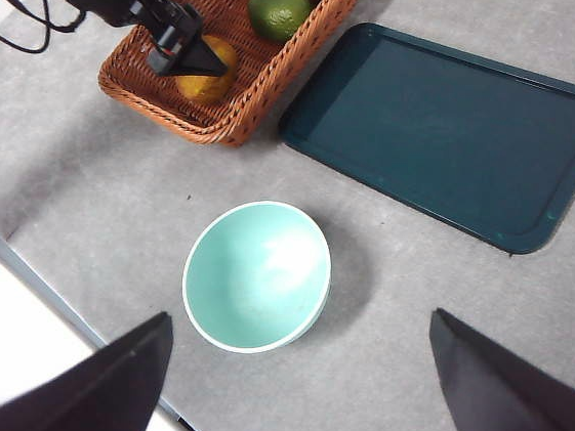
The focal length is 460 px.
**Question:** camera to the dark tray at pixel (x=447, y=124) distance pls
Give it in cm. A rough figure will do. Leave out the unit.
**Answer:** 41

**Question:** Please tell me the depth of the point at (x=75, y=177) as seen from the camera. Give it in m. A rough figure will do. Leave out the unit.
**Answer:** 0.53

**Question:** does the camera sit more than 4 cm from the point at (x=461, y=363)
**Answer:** yes

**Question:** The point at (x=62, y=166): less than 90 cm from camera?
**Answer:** yes

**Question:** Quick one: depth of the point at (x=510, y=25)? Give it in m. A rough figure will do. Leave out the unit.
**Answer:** 0.44

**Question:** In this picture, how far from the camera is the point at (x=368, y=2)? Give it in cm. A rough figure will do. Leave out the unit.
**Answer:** 51

